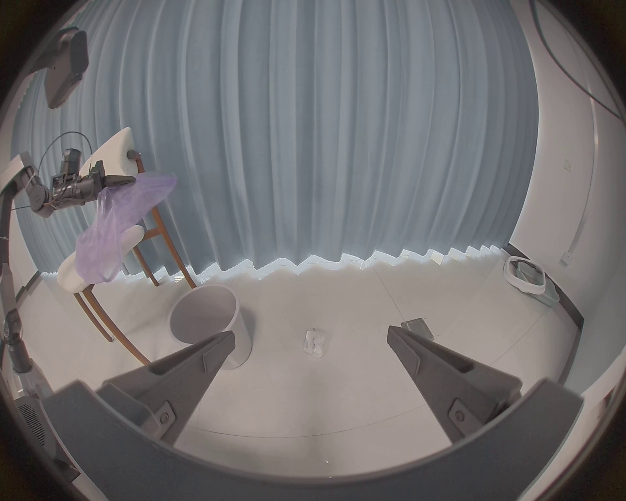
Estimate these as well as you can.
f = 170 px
1. What's farther from the viewpoint: the surface at x=296, y=351 or the surface at x=269, y=172?
the surface at x=269, y=172
2. Is the surface at x=248, y=159 further back in the scene than the surface at x=365, y=354? Yes or no?
yes
3. Would you say the surface at x=327, y=186 lies more than 100 cm from where the camera is? Yes or no?
no
4. What distance separates the surface at x=459, y=339 from the camera?
49.6 cm
5. How much is the distance from the surface at x=255, y=362 to the surface at x=248, y=159?
75.7 cm
6. At what distance from the camera does the surface at x=255, y=362 appear?
50.2 cm
